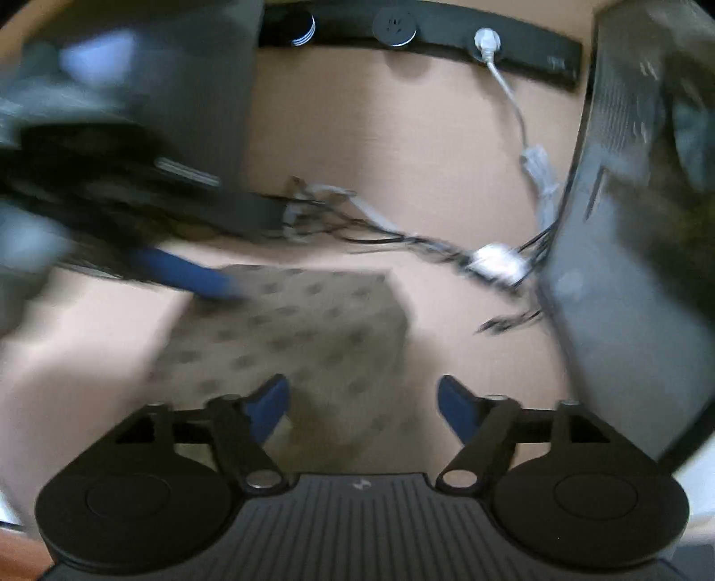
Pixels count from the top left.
Taking depth into account, what's the distance between the point at 586,238 and the point at 575,139? Answer in cm. No need to be exact. Digits only. Answer: 18
Next: the point at 561,438 or the point at 575,139, which is closer to the camera? Answer: point at 561,438
The point at 478,358 vs the point at 441,120: is the first one farther from the camera? Yes or no? Answer: No
